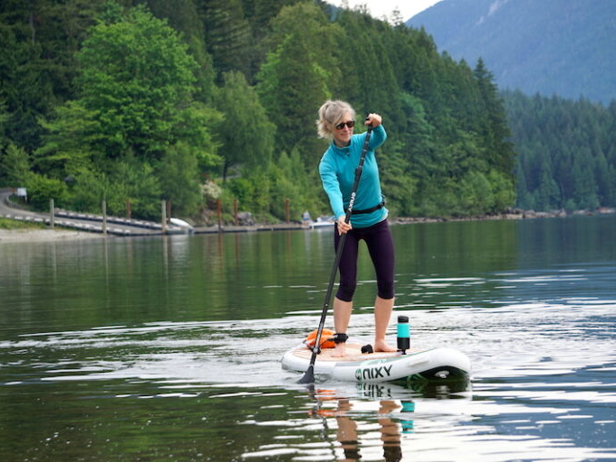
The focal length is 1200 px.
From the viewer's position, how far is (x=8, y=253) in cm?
5577

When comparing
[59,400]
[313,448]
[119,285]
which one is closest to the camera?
[313,448]

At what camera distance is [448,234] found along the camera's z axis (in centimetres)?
7876

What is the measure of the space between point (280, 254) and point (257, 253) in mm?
1844

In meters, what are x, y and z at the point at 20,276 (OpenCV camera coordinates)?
(-8.49, 1.34, 35.43)

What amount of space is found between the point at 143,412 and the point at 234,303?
12.6 meters

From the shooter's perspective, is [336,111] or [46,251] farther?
[46,251]

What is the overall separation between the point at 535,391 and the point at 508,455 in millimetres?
2843

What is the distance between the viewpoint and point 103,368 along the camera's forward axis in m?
14.5

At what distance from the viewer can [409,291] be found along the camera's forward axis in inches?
1030

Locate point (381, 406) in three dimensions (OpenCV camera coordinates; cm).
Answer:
(69, 166, 1136)

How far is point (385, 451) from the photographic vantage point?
9.22 m

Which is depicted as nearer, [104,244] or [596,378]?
[596,378]

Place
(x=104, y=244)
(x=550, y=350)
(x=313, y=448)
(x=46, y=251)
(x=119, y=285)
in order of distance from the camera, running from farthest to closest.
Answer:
(x=104, y=244)
(x=46, y=251)
(x=119, y=285)
(x=550, y=350)
(x=313, y=448)

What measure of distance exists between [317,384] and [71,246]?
53.3 meters

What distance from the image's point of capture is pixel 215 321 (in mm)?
20004

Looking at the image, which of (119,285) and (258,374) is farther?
(119,285)

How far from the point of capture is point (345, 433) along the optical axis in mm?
10003

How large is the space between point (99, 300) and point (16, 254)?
2969 centimetres

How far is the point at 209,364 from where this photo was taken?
14.5 meters

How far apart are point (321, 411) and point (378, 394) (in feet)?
3.46

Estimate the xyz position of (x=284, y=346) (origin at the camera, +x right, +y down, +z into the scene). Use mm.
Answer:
(-317, 1556, 16264)

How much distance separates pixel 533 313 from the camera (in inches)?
774
